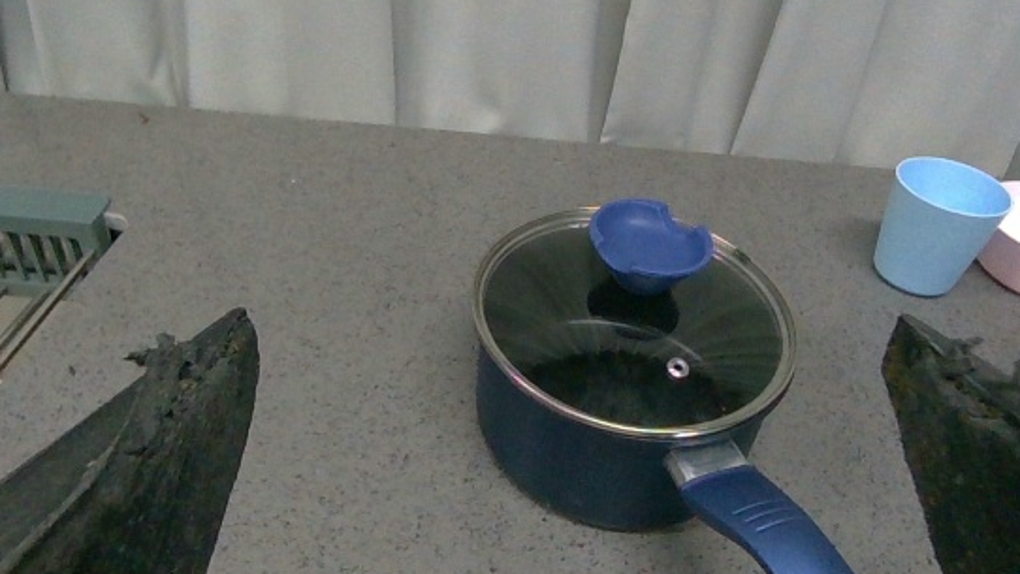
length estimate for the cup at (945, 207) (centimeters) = 10.3
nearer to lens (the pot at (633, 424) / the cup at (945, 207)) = pot
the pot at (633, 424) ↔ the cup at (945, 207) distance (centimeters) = 32.3
